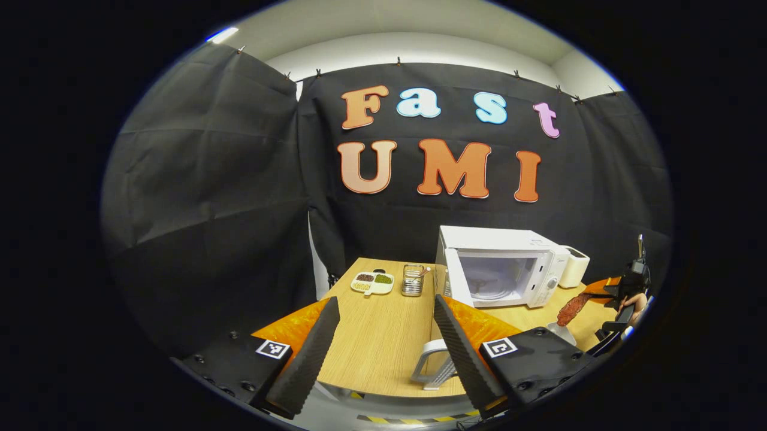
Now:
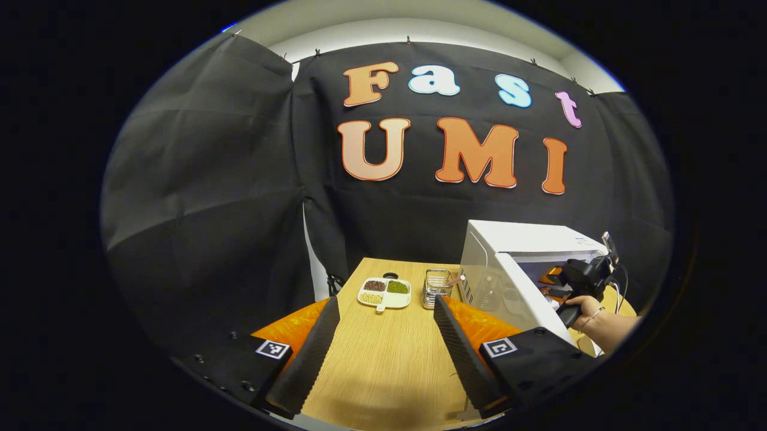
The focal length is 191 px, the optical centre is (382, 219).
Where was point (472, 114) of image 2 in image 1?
[450, 133]
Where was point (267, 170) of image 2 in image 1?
[279, 184]
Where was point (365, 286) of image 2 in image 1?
[357, 278]
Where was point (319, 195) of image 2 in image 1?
[322, 205]
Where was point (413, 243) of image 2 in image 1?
[400, 245]
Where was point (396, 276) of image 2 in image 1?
[384, 271]
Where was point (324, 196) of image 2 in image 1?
[326, 205]
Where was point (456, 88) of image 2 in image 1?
[438, 110]
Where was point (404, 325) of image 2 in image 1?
[386, 307]
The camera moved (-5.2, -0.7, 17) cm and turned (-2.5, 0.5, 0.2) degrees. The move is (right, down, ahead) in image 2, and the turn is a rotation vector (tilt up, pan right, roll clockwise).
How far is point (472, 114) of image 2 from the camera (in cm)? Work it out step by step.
Match in image 1: (450, 133)
Lens distortion: too large to triangulate
Depth by eye: about 63.0 cm
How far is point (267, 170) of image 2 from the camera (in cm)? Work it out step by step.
Match in image 1: (279, 184)
Lens distortion: too large to triangulate
Depth by eye: about 68.0 cm
